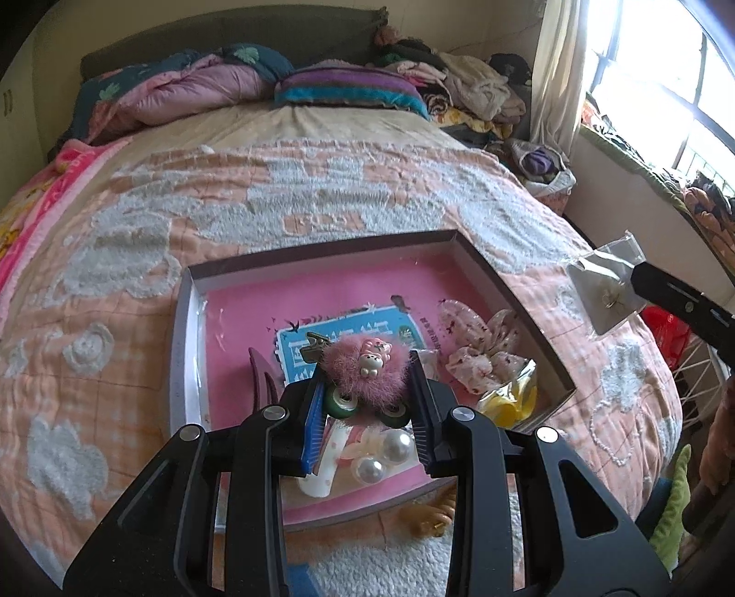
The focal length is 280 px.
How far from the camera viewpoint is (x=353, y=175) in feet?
1.555

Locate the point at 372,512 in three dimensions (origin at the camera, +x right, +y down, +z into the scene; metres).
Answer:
(0.003, 0.122, 0.122)

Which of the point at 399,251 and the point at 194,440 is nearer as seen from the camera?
the point at 194,440

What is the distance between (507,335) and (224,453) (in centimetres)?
24.1

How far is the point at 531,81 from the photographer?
1.194m

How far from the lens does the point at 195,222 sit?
0.323m

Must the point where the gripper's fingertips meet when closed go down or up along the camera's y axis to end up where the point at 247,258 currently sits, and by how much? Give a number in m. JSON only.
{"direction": "up", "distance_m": 0.067}

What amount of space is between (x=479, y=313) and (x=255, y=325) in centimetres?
22.1

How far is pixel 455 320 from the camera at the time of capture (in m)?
0.225

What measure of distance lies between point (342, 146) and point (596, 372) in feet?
2.030

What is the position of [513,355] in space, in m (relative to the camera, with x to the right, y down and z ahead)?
(0.125, 0.053, 0.215)

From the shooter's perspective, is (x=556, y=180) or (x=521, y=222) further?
(x=556, y=180)

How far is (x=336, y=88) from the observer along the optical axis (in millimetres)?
850

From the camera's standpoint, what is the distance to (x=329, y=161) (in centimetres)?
50.1

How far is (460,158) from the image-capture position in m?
0.612

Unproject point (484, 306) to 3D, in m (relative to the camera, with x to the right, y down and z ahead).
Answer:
(0.127, 0.015, 0.287)

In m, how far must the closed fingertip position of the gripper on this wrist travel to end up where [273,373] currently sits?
0.109

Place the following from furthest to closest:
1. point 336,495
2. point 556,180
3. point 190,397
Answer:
1. point 556,180
2. point 190,397
3. point 336,495

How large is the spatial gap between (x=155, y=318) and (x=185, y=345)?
7.1cm

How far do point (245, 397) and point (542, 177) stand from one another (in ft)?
5.138

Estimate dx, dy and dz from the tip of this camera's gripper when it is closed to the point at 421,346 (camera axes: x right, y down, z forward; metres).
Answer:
(0.047, 0.013, 0.111)

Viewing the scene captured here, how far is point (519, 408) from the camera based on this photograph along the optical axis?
183mm

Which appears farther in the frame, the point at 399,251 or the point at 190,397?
the point at 399,251

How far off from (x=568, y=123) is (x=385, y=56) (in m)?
1.167

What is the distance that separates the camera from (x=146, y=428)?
0.503ft

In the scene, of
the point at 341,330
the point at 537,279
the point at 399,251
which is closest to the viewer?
the point at 341,330

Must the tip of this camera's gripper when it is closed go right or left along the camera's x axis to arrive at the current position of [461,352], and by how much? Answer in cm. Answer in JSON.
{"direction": "right", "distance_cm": 7.1}
